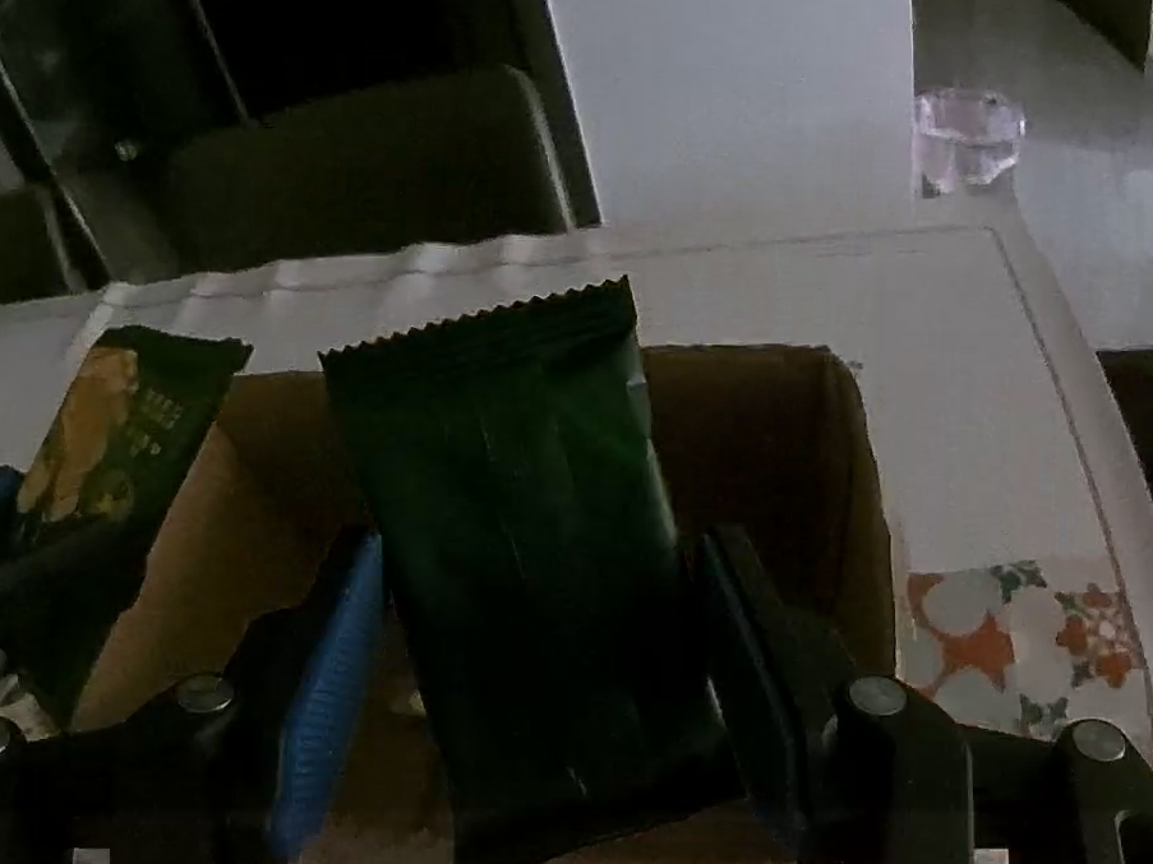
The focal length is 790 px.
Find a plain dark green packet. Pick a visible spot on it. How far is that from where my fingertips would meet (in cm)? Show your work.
Where the fingertips would meet: at (547, 548), depth ≈ 12.9 cm
Plain dark green packet: at (497, 434), depth ≈ 11.5 cm
Ahead = object depth - fingertip depth = 11.5 - 12.9 = -1.4 cm
Right of the fingertips ≈ -0.8 cm
Down from the fingertips ≈ -2.1 cm
Distance = √(ahead² + right² + down²) = √((-1.4)² + (-0.8)² + (-2.1)²) = 2.6 cm
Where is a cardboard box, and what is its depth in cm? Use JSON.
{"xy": [759, 429], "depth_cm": 24.2}
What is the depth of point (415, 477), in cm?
11.4
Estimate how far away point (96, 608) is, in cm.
12.4
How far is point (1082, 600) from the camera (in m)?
0.270
